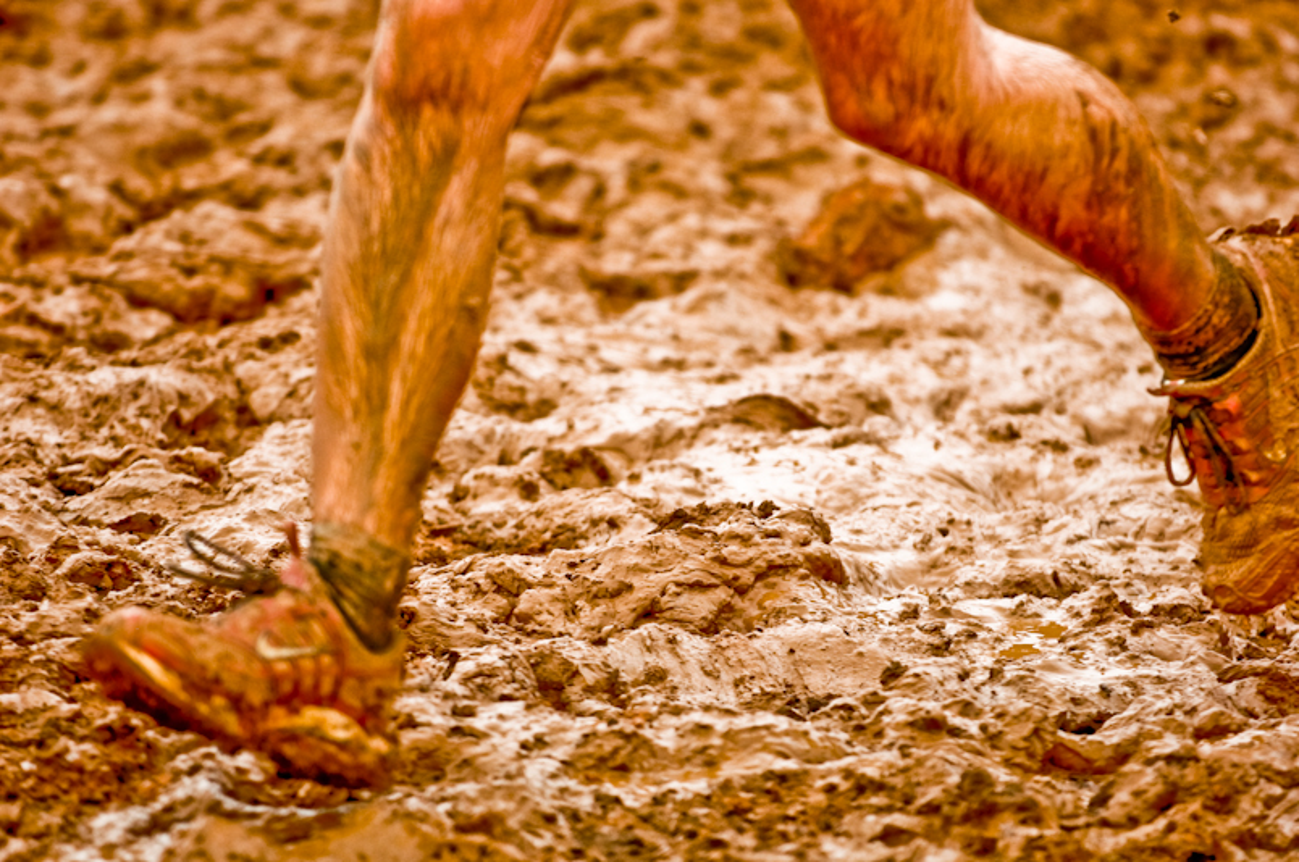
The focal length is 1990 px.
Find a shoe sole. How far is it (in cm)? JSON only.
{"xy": [223, 722], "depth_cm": 161.2}
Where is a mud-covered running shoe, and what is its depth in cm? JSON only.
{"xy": [260, 672], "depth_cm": 161.3}
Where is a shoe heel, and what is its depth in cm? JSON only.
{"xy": [327, 746], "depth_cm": 164.3}
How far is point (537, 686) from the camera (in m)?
1.903
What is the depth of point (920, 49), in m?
1.889
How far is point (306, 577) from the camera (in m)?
1.685
